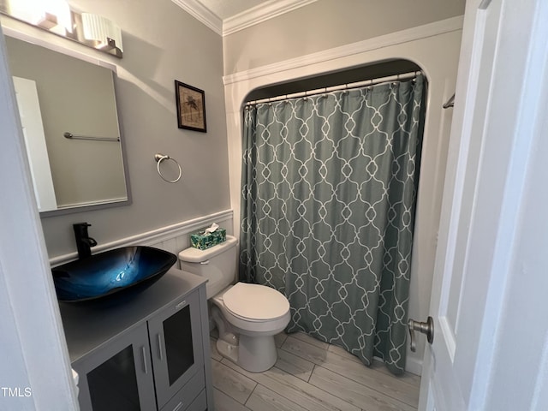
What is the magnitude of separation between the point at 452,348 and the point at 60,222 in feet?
4.91

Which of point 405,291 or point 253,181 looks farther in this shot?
point 253,181

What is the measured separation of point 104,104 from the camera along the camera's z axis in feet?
3.78

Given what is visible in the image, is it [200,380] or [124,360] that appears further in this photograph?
[200,380]

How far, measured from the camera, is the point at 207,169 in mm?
1764

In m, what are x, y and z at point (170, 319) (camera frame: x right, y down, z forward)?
(-0.46, 0.51, 1.01)

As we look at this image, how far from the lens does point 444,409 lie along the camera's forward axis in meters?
0.50

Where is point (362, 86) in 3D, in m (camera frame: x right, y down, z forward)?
(0.56, -0.75, 1.45)

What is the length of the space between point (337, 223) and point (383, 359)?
1.00 m

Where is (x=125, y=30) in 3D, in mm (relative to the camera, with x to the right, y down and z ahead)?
(-792, -933, 1217)

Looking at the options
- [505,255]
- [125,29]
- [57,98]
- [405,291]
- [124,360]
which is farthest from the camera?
[405,291]

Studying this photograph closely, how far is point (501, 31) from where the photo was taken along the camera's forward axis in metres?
0.38

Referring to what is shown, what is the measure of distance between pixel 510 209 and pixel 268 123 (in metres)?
1.63

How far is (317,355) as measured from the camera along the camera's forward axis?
5.49ft

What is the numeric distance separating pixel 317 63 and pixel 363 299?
1623 mm

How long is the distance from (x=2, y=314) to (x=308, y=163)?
1547 mm

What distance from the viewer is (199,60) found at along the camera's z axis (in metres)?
1.63

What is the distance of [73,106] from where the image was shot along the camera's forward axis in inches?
41.8

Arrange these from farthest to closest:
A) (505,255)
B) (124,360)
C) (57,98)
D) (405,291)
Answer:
(405,291), (57,98), (124,360), (505,255)

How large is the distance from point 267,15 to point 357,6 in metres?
0.61

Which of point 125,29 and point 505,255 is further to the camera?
point 125,29

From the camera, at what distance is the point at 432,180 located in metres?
1.31

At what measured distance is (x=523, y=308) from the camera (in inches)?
11.0
